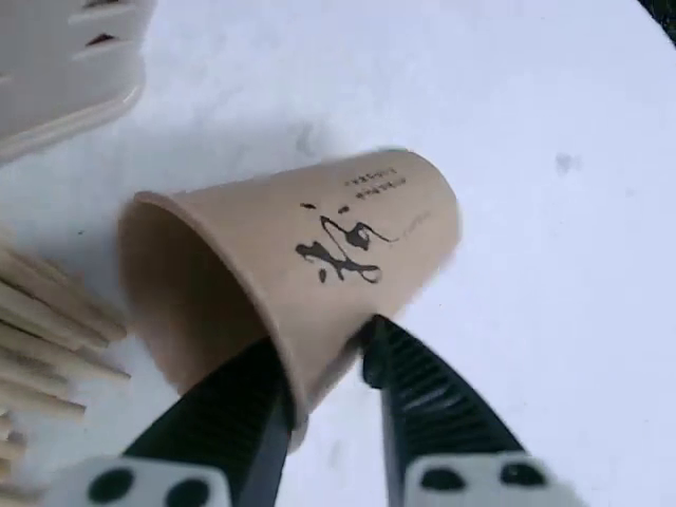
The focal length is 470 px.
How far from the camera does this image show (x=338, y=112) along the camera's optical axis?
0.20 metres

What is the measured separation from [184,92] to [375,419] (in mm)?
146

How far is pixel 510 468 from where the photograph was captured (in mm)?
79

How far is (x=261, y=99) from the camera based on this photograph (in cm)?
18.8

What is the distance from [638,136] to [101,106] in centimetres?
31.4

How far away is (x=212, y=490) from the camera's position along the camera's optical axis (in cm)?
7.4

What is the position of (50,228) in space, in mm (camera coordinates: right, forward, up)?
(-92, 147, 8)

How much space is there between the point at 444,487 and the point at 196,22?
0.18 meters

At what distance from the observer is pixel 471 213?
233 millimetres

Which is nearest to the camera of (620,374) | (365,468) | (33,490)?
(33,490)

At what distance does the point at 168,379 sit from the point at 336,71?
14.1cm

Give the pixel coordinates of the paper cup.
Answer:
(349,232)

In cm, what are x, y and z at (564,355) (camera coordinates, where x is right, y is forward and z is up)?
(11.3, 25.0, -5.3)

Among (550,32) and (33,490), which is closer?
(33,490)

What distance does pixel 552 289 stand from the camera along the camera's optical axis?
253 mm

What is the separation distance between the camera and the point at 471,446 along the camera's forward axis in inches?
3.33

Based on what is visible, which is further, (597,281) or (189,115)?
(597,281)

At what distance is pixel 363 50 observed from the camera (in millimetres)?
215
